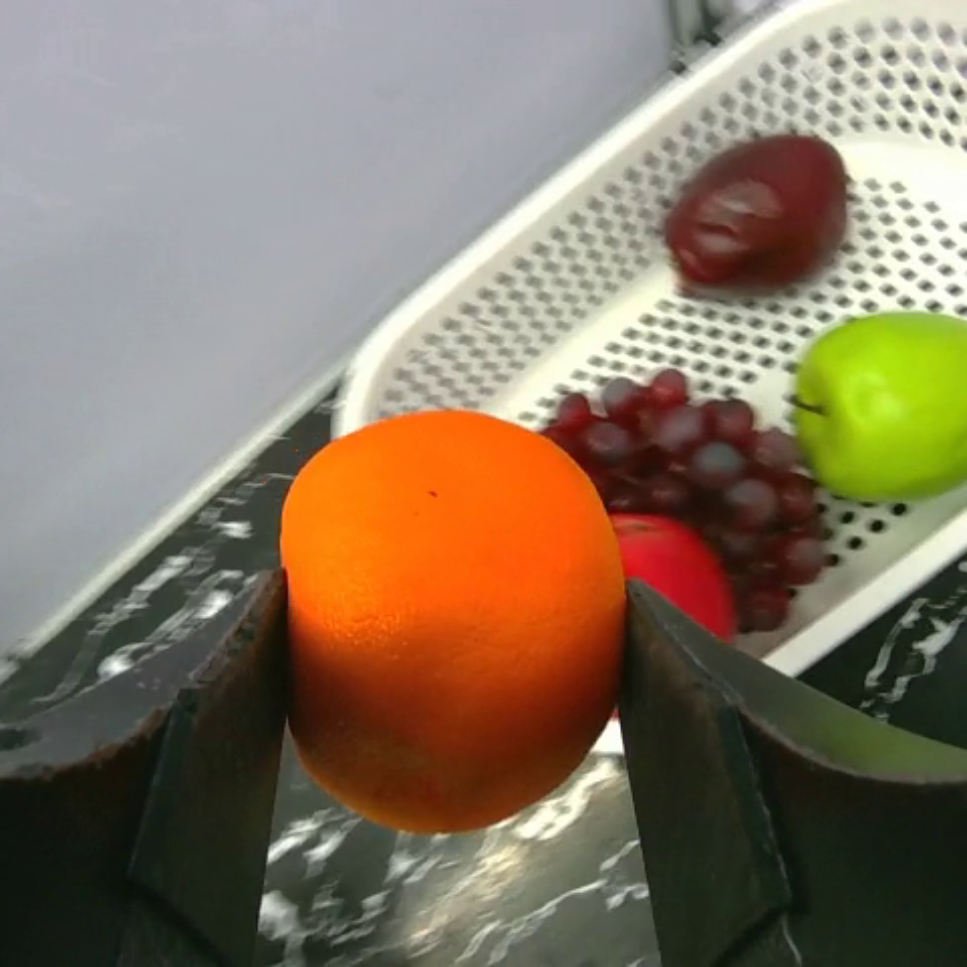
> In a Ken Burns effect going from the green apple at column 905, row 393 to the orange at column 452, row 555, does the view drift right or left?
left
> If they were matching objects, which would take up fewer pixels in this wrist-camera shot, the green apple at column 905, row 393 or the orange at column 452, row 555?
the green apple
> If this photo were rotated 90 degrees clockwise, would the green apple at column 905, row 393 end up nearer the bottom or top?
bottom
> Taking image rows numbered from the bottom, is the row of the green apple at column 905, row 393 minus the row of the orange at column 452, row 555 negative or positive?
positive
